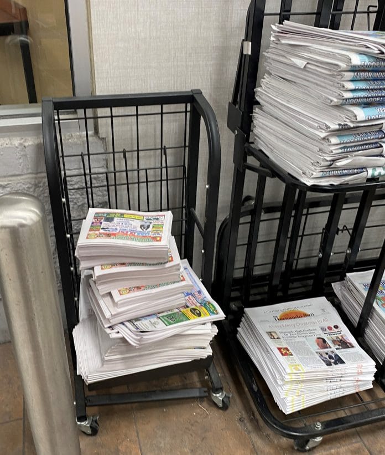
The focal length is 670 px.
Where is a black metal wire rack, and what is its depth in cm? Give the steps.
Position in the image: (136, 181)
Opposite edges: (130, 95), (139, 400)
Apparent size = √((139 - 130)² + (400 - 95)²) = 305 px
Physical size ≈ 95.6 cm
Depth = focal length · physical size / apparent size = 670 · 95.6 / 305 = 210.0 cm
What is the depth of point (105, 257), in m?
1.913
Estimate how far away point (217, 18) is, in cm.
204.4
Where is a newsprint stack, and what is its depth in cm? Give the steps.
Position in the image: (138, 298)
Opposite edges: (119, 210), (152, 368)
Apparent size = √((152 - 119)² + (368 - 210)²) = 161 px
Physical size ≈ 47.1 cm
Depth = focal length · physical size / apparent size = 670 · 47.1 / 161 = 196.0 cm
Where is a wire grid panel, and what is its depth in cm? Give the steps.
Position in the image: (125, 164)
Opposite edges: (65, 196), (186, 131)
Apparent size = √((186 - 65)² + (196 - 131)²) = 137 px
Physical size ≈ 43.9 cm
Depth = focal length · physical size / apparent size = 670 · 43.9 / 137 = 214.7 cm
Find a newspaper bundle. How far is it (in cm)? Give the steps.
Position in the image: (142, 332)
Opposite edges: (75, 346), (223, 315)
Apparent size = √((223 - 75)² + (346 - 315)²) = 151 px
Physical size ≈ 45.3 cm
Depth = focal length · physical size / apparent size = 670 · 45.3 / 151 = 201.0 cm
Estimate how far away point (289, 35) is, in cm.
181.4
